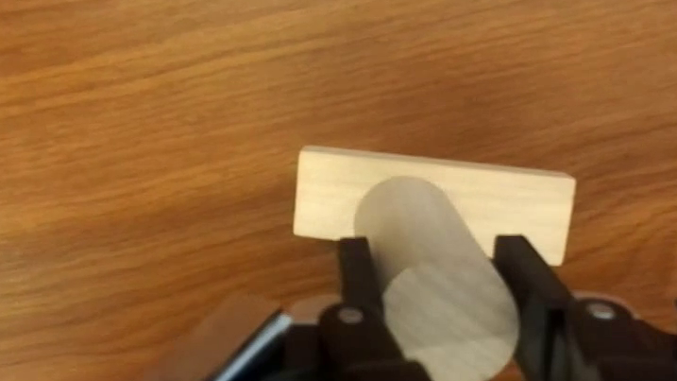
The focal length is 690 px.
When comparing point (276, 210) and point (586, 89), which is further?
point (276, 210)

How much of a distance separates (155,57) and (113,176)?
5.2 centimetres

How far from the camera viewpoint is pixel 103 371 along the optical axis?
0.996 feet

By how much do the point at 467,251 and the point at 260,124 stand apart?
13.8 cm

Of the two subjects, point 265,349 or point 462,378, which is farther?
point 462,378

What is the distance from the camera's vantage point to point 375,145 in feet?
0.890

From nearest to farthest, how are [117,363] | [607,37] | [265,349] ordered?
[265,349] < [607,37] < [117,363]

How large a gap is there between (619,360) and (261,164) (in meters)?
0.190

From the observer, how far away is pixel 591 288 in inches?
10.85

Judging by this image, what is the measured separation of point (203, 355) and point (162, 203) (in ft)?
0.597

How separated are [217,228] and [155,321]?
0.170 feet

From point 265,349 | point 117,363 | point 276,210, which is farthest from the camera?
point 117,363

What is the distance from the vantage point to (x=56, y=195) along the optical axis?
287mm

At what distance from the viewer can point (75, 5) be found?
0.884ft

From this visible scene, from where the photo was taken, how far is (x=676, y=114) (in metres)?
0.259

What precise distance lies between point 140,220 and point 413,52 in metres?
0.130

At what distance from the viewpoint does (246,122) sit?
0.274 metres

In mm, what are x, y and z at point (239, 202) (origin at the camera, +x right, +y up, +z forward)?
(-41, -5, 281)

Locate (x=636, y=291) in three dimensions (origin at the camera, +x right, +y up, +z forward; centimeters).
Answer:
(11.7, -4.0, 27.4)

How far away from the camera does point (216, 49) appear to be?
10.58 inches

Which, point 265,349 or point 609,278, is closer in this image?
point 265,349

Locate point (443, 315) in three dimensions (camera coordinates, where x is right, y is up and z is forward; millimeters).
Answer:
(23, -27, 150)

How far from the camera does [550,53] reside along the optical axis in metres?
0.258
